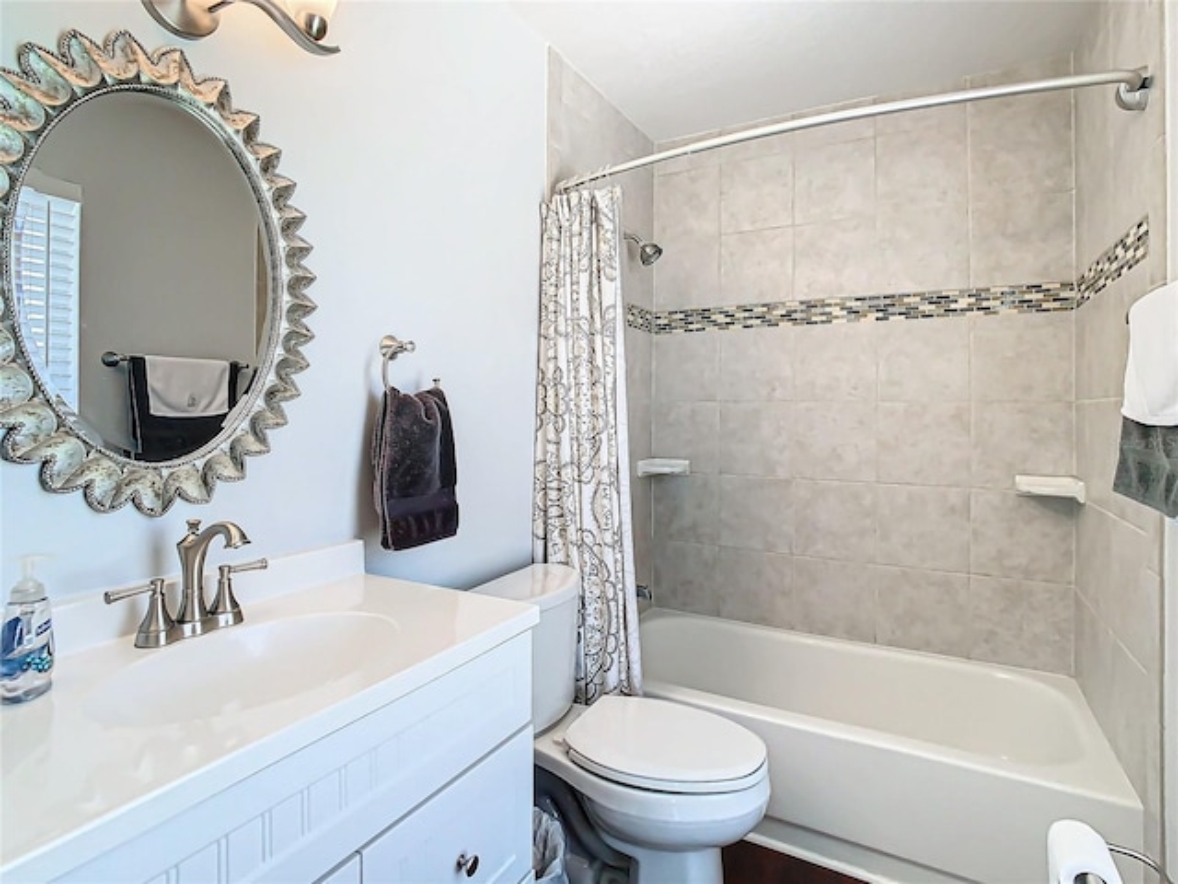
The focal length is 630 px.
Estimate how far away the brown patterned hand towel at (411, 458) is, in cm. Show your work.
Endpoints: (392, 386), (400, 551)
Real size ≈ 36.9 cm
Size in the image = √((400 − 392)² + (551 − 386)²) = 165 px
Depth = focal length × real size ÷ size in the image = 630 × 36.9 ÷ 165 = 140.9 cm
